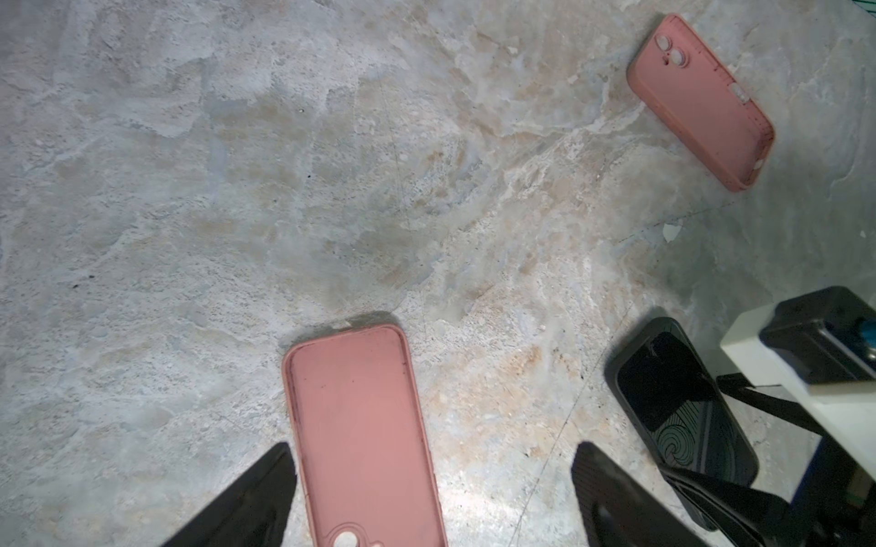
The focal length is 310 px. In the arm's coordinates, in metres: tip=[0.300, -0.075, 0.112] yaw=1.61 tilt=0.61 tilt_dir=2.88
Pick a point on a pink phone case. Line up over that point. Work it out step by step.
Pink phone case: pixel (348, 373)
Spot straight below the gripper: (394, 385)
Gap right in the image ≈ -0.029 m
Gap up in the image ≈ 0.009 m
Image right, in the arm's axes = (cos(yaw), sin(yaw)) = (cos(1.61), sin(1.61)) = (-0.039, 0.999)
Image up, in the arm's axes = (-sin(yaw), cos(yaw)) = (-0.999, -0.039)
Move = gap right × image right + gap up × image up = -0.029 × (-0.039, 0.999) + 0.009 × (-0.999, -0.039) = (-0.008, -0.029) m
New position = tip + move = (0.300, -0.075) + (-0.008, -0.029) = (0.292, -0.104) m
Distance to move = √((-0.008)² + (-0.029)²) = 0.030 m
Lined up already (within 0.02 m)? 0.030 ≥ 0.02, so no
